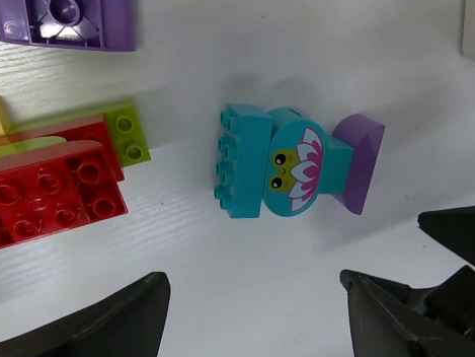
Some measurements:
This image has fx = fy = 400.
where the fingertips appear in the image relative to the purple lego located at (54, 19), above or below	below
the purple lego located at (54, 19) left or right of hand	left
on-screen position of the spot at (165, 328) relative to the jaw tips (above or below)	below
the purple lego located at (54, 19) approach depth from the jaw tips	0.11 meters
